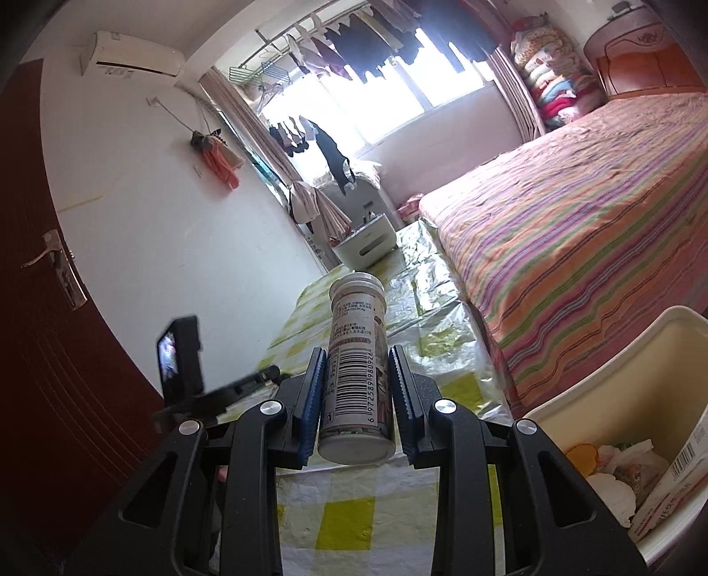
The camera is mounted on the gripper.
Input: Tell me the distance from the camera to the point at column 242, row 231. A rough figure will do.
Output: In this image, the depth of the point at column 242, row 231 is roughly 49 in.
Input: Okay, the point at column 220, row 273 versus the point at column 138, row 407: which one's closer to the camera?
Output: Comparing the point at column 220, row 273 and the point at column 138, row 407, the smaller distance from the camera belongs to the point at column 138, row 407.
Input: Please compute the straight-line distance between the point at column 390, row 275 and the point at column 138, row 407. A rough figure will do.
Output: The point at column 138, row 407 lies at a distance from the point at column 390, row 275 of about 25 in.
Input: What depth does the camera see the point at column 233, row 170 at? A rough figure will do.
Output: The estimated depth of the point at column 233, row 170 from the camera is 49 in.
Input: Is the point at column 333, row 102 in excess of 200 in from the lens? Yes or no?
Output: no
Input: From the point at column 220, row 273, how far is the point at column 333, row 102? A rough figure will do.
Output: A straight line from the point at column 220, row 273 to the point at column 333, row 102 would be 88 in long.
Input: The point at column 390, row 275 — depth? A rough figure will do.
Output: Relative to the camera, the point at column 390, row 275 sits at a depth of 26 in.
